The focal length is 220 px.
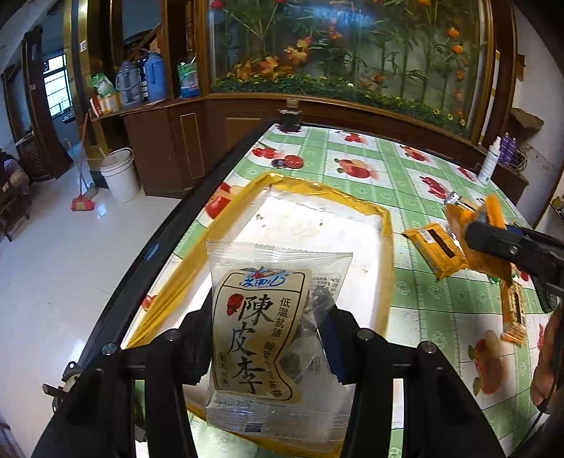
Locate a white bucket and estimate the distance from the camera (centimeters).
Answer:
[120, 173], 136.6 centimeters

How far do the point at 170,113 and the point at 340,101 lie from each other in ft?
3.332

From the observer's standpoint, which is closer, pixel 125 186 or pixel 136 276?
pixel 136 276

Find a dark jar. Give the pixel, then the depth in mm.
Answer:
[289,119], 563 mm

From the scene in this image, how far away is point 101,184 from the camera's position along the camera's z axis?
5.468 feet

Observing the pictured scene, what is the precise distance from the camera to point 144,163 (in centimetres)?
138.0

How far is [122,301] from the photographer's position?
192mm

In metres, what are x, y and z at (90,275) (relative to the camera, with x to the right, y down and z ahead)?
(-1.194, 0.287, 1.003)

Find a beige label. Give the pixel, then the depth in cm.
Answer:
(265, 323), 8.3 cm

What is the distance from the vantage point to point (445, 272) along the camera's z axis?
236 mm

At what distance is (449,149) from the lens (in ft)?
3.576

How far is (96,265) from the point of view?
106.0 cm

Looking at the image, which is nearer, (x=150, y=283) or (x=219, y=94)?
(x=150, y=283)

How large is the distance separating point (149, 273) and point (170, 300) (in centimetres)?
6.7

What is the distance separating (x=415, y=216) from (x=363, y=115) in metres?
1.024

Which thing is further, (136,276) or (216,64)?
(216,64)

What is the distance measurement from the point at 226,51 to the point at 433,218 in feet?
4.625

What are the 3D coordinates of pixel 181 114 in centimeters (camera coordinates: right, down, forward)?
(-60.8, -71.7, 116.2)

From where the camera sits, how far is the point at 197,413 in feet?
0.409

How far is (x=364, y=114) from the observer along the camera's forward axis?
110.5cm
